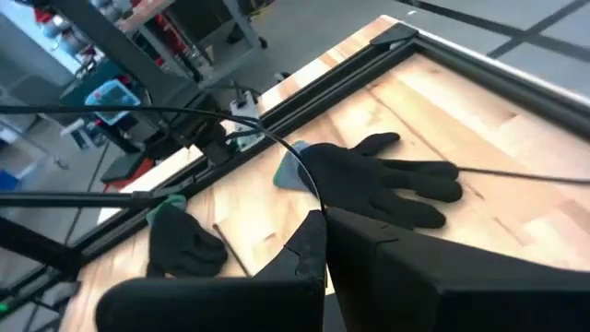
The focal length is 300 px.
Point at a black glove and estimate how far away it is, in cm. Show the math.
Location: (357, 178)
Edges: (302, 151), (459, 198)
Apparent size = √((459 − 302)² + (198 − 151)²) = 164 px
True size ≈ 19.7 cm
Distance from the camera = focal length × true size / apparent size = 300 × 19.7 / 164 = 36.0 cm
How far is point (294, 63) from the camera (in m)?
2.566
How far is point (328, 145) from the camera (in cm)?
38.7
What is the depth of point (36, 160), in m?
3.693
